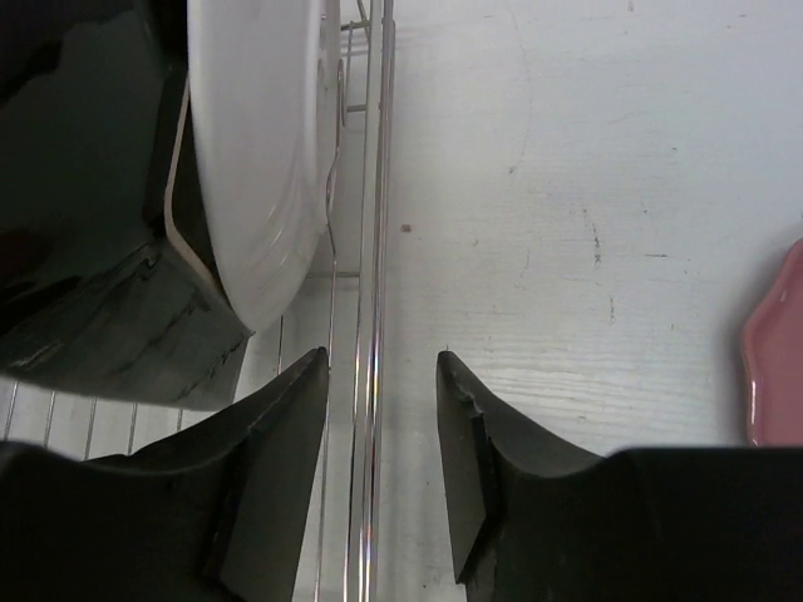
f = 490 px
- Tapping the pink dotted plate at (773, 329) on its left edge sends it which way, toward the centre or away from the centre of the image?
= away from the centre
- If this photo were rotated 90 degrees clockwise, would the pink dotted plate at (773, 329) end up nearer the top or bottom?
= bottom
